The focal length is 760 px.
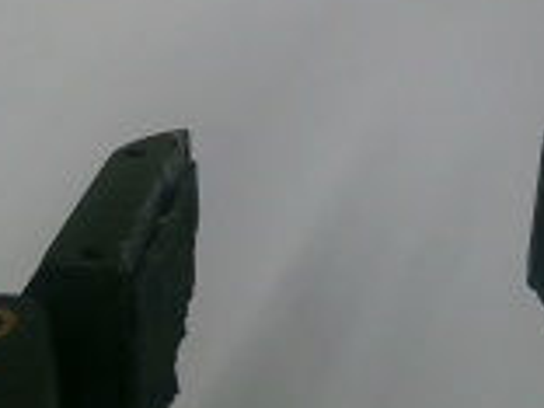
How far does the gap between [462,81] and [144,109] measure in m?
0.097

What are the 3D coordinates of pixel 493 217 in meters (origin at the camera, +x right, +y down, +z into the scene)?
(0.062, 0.004, 0.210)

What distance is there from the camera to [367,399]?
0.633 ft

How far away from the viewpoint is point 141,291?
7.5 centimetres

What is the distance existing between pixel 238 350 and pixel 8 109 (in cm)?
10.2

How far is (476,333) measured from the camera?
198mm

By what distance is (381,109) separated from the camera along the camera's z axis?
0.737 feet

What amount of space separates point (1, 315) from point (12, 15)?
196mm

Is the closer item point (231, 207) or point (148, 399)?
point (148, 399)

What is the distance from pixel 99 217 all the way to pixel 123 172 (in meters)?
0.013

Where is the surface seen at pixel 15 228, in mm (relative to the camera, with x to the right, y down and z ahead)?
(-71, 6, 215)

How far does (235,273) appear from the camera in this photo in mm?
207

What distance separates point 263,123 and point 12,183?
0.074m

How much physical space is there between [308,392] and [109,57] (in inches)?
4.66

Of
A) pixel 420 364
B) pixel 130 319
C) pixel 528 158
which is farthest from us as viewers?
pixel 528 158

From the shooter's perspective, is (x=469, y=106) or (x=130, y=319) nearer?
(x=130, y=319)

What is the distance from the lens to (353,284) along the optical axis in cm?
20.5

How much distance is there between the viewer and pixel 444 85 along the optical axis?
0.745 ft

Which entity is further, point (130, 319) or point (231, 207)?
point (231, 207)

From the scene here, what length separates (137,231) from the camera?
7.9 cm

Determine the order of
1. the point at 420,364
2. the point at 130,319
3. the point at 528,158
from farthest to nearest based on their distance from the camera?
the point at 528,158, the point at 420,364, the point at 130,319

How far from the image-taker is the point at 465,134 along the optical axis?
0.220 m

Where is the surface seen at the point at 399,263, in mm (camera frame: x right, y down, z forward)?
(35, 16, 206)
